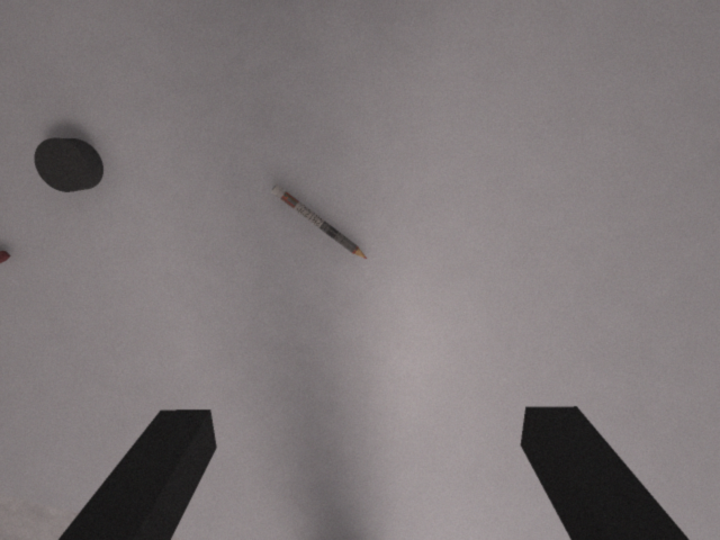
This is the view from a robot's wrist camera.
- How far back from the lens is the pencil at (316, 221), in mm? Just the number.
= 298
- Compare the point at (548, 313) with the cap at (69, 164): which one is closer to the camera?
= cap at (69, 164)
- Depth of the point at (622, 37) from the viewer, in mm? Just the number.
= 261
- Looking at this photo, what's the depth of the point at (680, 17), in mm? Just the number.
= 257
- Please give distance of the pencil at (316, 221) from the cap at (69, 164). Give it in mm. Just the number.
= 185
